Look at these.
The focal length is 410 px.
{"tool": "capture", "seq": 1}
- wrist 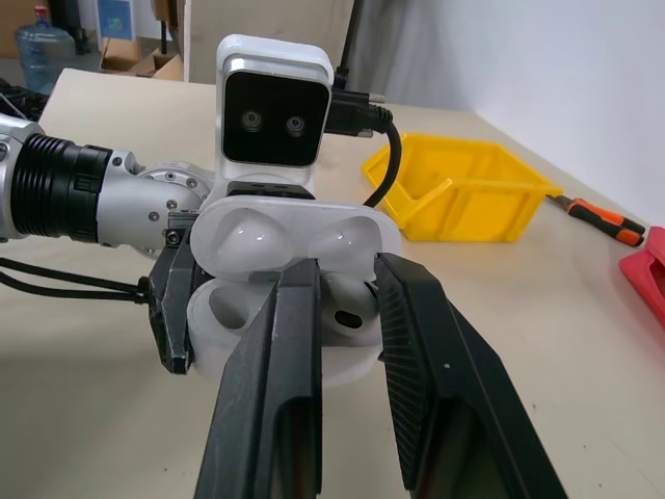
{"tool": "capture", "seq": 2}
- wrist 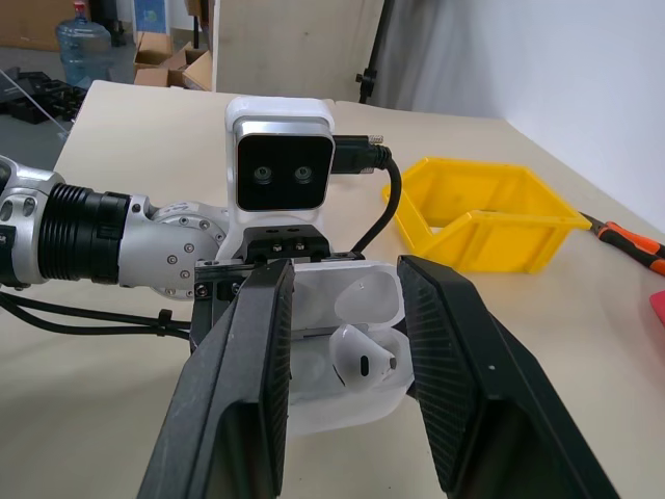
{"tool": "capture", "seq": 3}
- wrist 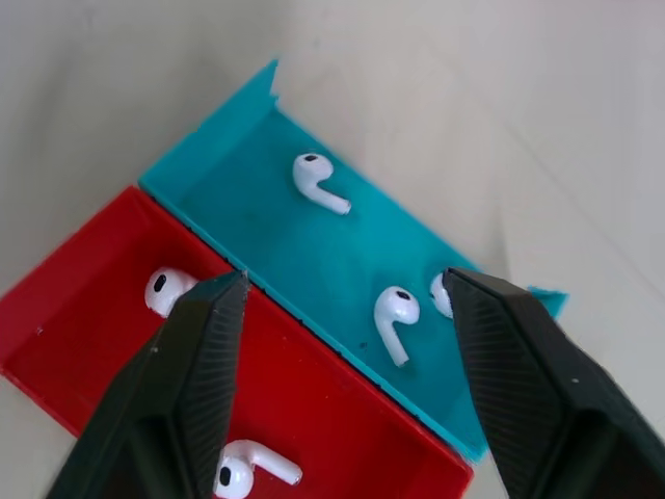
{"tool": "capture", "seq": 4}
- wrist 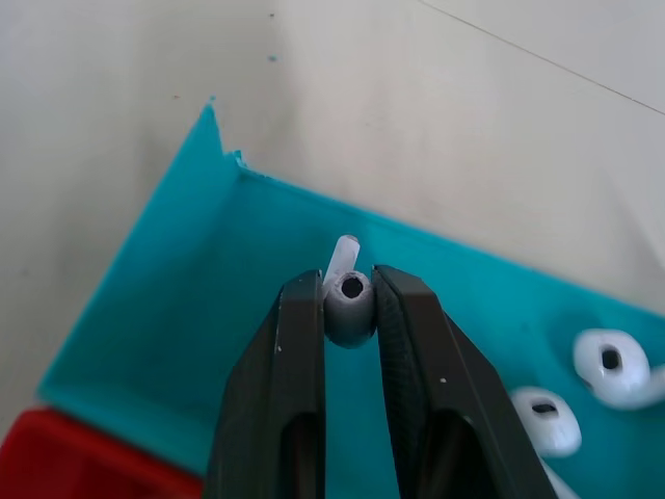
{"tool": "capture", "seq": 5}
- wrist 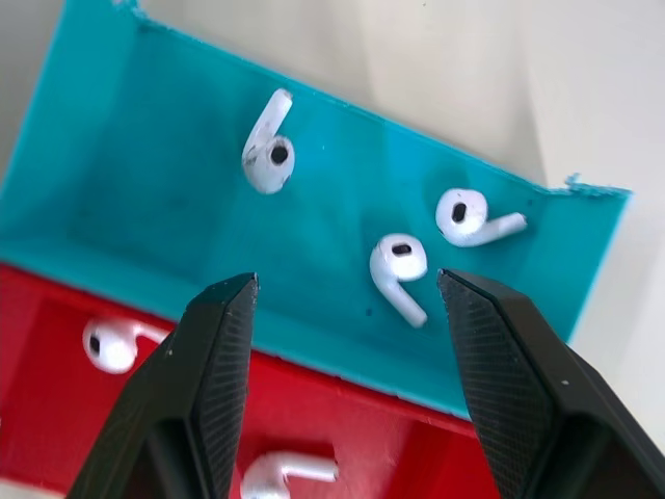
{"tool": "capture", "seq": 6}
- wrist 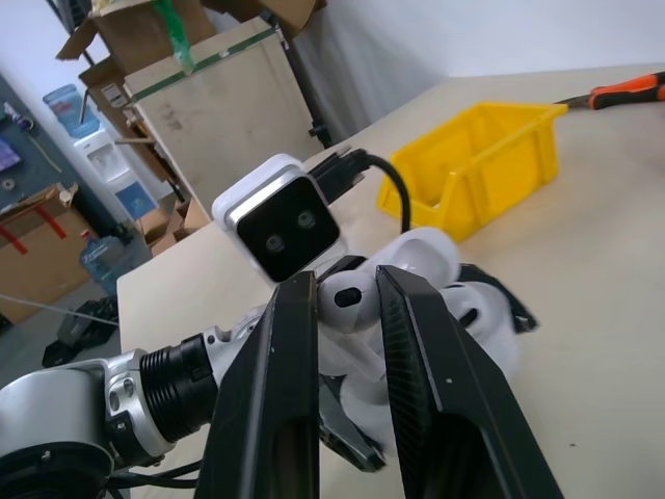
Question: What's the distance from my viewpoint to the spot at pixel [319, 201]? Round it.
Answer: approximately 7 inches

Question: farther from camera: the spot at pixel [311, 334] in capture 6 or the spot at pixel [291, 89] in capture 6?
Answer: the spot at pixel [291, 89] in capture 6

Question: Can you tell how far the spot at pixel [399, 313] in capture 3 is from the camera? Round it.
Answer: approximately 7 inches

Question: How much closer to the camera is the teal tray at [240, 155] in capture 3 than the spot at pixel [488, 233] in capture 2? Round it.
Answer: 7 inches

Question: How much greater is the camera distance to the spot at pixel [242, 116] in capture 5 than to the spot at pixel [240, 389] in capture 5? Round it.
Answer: approximately 3 inches

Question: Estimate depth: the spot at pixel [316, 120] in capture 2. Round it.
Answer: approximately 6 inches

